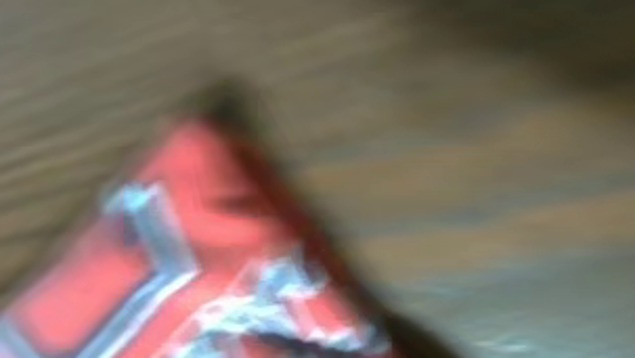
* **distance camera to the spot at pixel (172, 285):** 19.8 cm
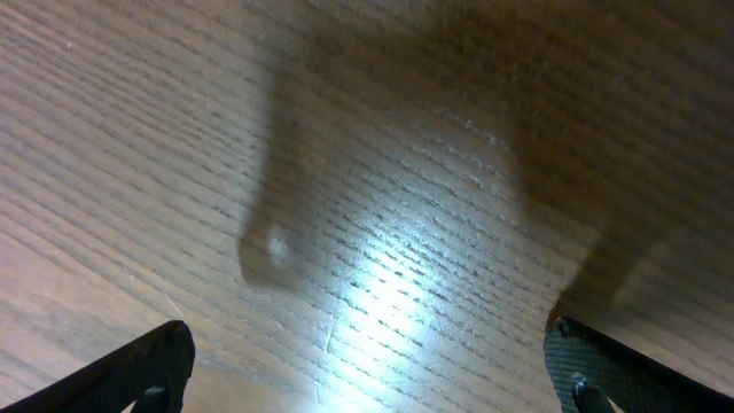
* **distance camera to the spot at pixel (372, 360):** 11.5 cm
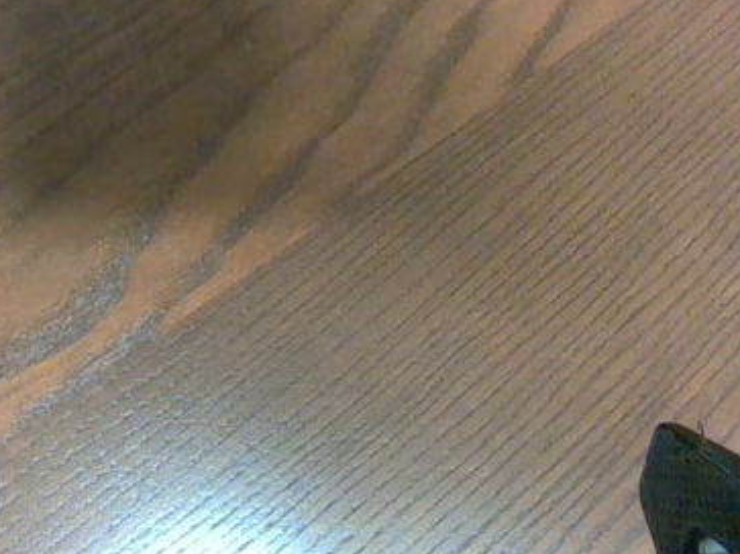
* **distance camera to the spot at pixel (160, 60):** 19.9 cm
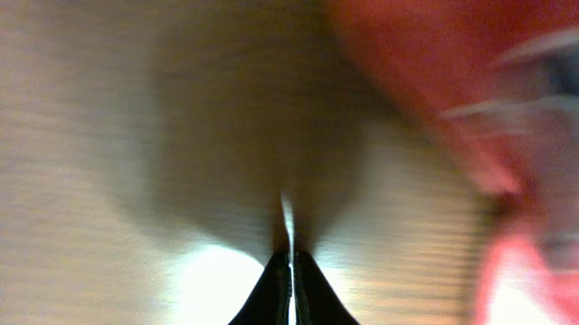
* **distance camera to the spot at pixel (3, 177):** 7.6 cm
